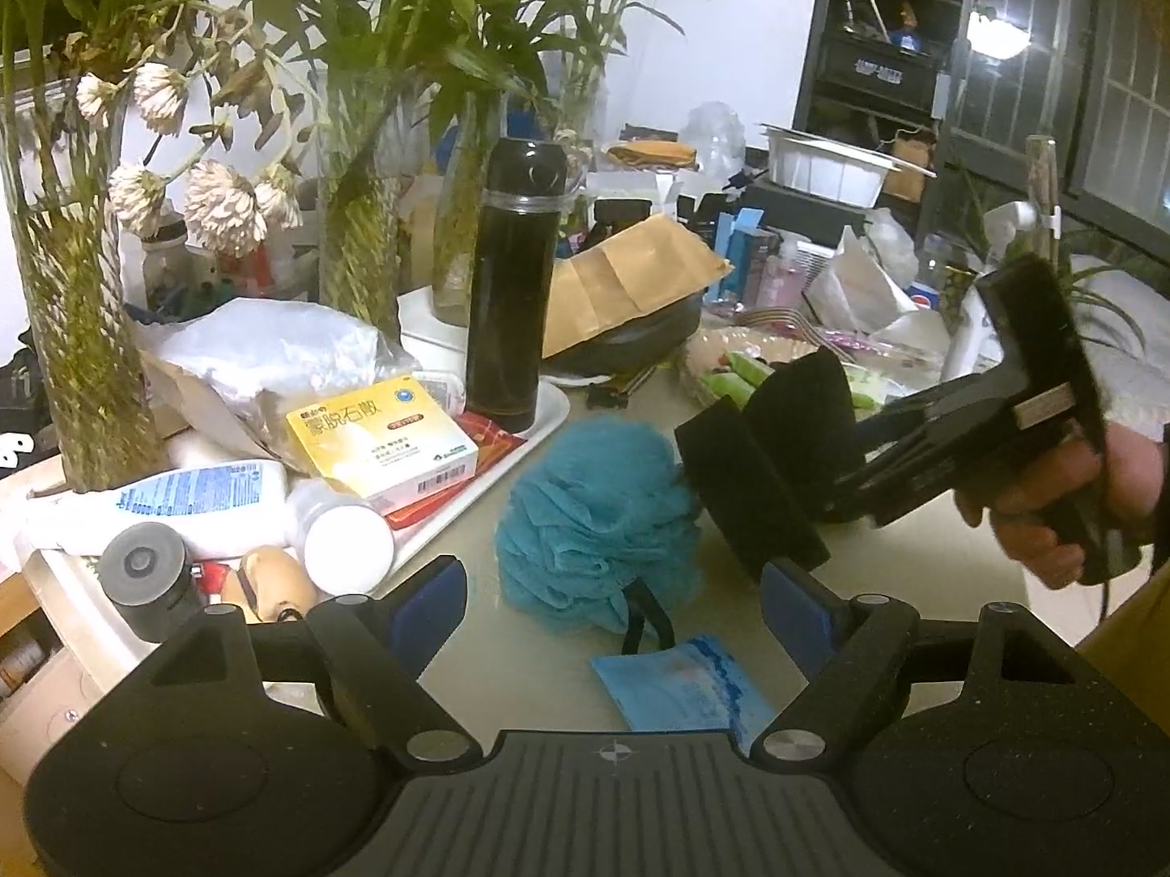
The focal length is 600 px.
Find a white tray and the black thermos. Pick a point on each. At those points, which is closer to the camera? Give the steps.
White tray: pixel (425, 531), depth ≈ 36.8 cm
Black thermos: pixel (512, 285), depth ≈ 45.1 cm
Compare the depths: 36.8 < 45.1
Closer to the camera: white tray
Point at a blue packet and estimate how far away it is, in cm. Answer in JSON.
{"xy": [685, 684], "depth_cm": 29.7}
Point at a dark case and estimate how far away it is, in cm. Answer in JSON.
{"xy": [633, 342], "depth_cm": 58.6}
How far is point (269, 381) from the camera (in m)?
0.385
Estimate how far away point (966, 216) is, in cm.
155.7
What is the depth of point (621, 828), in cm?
4.7
